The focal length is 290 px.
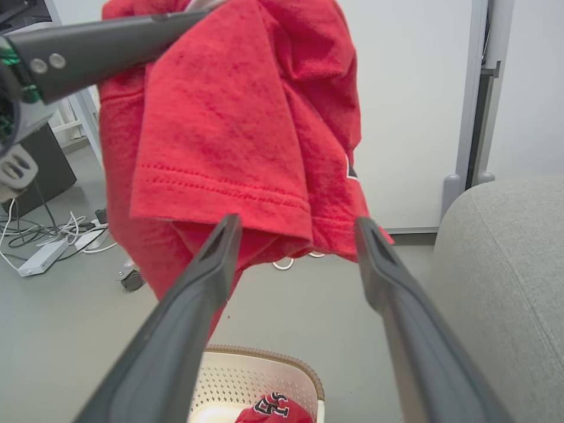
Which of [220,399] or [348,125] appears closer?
[348,125]

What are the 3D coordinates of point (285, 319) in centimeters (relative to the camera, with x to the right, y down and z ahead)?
(0.9, 27.0, 71.5)

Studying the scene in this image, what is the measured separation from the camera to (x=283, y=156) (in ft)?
0.399

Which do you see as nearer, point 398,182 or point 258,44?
point 258,44

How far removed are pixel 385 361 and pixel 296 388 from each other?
0.749 ft

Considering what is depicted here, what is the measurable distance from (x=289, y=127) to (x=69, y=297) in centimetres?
112.0

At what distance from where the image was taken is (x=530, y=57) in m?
0.548

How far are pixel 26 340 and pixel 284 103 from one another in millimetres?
1077

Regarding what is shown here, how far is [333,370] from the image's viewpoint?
0.582m

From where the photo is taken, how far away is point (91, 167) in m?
2.354

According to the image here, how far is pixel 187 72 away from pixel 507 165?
2.718ft

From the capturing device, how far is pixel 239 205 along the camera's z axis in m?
0.113

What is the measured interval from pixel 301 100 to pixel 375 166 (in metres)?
0.659

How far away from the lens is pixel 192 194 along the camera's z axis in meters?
0.107

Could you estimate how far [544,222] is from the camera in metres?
0.321

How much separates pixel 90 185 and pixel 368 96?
6.571 ft

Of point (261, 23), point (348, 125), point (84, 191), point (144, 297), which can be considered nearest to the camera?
point (261, 23)

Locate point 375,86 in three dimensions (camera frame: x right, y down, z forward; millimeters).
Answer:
(216, -290, 648)

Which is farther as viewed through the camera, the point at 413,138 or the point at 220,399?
the point at 413,138

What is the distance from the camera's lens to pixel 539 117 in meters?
0.602

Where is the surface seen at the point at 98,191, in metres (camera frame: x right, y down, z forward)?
(-1.157, -0.128, 1.860)

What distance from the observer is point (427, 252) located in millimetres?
828

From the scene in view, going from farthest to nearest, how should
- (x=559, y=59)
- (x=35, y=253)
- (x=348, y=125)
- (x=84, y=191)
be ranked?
1. (x=84, y=191)
2. (x=35, y=253)
3. (x=559, y=59)
4. (x=348, y=125)
